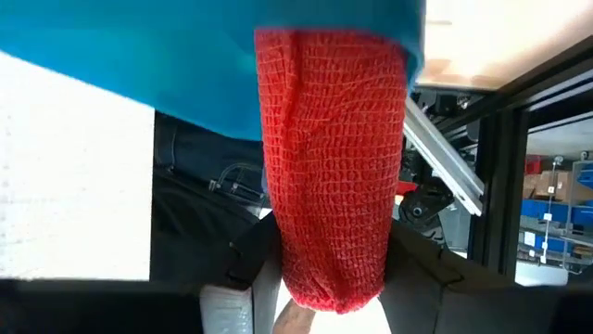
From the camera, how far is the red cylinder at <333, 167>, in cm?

8.0 centimetres.

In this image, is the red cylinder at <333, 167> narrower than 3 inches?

Yes.

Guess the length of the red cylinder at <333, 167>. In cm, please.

7.5 centimetres.

